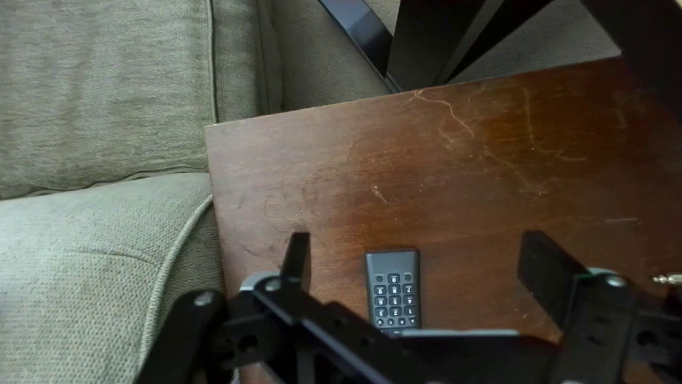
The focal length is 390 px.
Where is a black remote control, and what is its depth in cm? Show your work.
Pixel: (394, 300)
Endpoints: (367, 293), (419, 291)
Size in pixels = √((419 − 367)² + (293 − 291)²) = 52 px
True size ≈ 4.7 cm
Depth = focal length × true size / size in pixels = 390 × 4.7 / 52 = 35.2 cm
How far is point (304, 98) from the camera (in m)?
0.96
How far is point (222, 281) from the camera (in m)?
0.40
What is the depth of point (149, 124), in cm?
55.0
